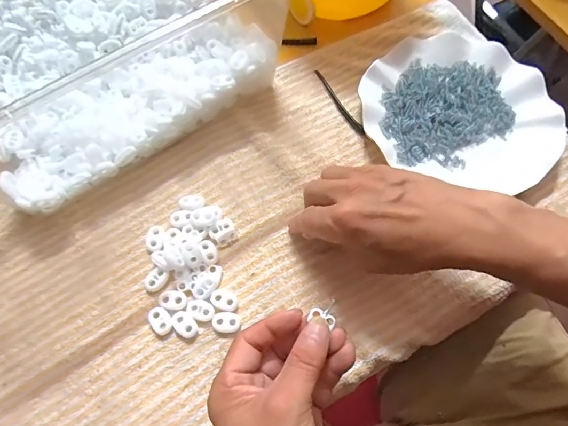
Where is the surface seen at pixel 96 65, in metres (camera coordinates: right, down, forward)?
(-0.180, -0.141, 0.384)

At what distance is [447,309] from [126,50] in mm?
381

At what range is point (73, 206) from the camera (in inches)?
13.96

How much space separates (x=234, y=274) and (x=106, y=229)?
121 mm

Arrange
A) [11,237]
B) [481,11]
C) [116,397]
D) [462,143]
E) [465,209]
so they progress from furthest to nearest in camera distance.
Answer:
[481,11] → [462,143] → [11,237] → [116,397] → [465,209]

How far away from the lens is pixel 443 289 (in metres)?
0.335

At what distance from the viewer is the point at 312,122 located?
1.311 feet

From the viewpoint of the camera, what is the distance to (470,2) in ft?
3.361

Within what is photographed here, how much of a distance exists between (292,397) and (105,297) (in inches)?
7.34

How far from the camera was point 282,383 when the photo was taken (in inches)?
9.41

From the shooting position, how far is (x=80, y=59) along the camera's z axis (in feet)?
1.250

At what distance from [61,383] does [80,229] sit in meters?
0.124

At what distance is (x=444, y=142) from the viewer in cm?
38.2

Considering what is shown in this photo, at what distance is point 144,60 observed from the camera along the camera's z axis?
0.396 meters

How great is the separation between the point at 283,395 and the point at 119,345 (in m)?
0.153

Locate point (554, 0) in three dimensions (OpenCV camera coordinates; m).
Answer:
(0.318, -0.250, 0.471)

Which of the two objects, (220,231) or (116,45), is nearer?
(220,231)

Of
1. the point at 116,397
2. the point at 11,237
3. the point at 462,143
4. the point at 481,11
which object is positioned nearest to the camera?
the point at 116,397

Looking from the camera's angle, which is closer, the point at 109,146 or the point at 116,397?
the point at 116,397

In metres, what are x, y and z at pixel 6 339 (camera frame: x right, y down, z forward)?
(-0.218, 0.099, 0.315)

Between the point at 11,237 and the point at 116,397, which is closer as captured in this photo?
the point at 116,397

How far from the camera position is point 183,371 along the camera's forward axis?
30.7 centimetres

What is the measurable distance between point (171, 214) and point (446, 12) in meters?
0.378
